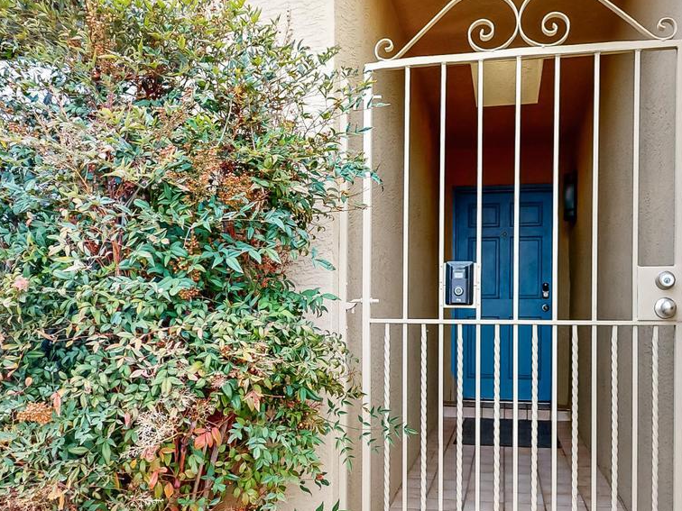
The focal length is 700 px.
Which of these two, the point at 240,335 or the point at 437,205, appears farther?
the point at 437,205

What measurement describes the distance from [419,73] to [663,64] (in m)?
2.63

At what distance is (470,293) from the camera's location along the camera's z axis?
13.1 ft

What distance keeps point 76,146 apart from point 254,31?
0.85 m

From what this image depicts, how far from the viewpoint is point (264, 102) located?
8.28 feet

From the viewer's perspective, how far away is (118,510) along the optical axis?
205 cm

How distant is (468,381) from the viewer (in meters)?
7.51

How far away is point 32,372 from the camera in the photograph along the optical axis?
215cm

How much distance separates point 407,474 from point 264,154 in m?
2.96

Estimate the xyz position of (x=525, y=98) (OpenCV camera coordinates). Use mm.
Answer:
(1311, -1131, 5656)

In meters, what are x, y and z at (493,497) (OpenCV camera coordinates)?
(0.93, 1.57, 4.52)

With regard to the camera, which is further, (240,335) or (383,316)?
(383,316)

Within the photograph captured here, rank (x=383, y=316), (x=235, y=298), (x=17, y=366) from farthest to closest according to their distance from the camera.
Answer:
(x=383, y=316), (x=235, y=298), (x=17, y=366)

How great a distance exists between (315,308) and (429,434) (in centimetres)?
345

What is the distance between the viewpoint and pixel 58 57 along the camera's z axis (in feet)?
7.82

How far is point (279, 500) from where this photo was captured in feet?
8.75

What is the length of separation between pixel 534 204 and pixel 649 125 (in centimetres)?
388

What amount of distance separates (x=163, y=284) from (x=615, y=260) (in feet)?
10.8

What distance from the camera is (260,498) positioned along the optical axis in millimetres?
2447

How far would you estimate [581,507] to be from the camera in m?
4.35

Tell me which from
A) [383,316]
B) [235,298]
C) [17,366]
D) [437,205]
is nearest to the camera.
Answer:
[17,366]

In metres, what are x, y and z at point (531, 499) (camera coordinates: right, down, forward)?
(1.17, 1.58, 4.55)
